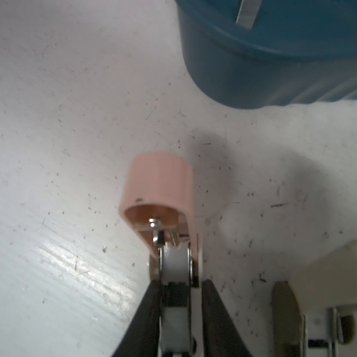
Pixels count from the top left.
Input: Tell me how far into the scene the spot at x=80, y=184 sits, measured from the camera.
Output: 127 mm
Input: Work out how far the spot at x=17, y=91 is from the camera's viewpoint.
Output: 136 mm
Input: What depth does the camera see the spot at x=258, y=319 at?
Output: 114 mm
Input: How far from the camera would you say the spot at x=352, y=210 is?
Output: 122 mm
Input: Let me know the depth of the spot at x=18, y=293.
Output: 119 mm
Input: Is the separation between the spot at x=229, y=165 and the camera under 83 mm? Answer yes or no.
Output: no
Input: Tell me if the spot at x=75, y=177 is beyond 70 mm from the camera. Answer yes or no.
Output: yes
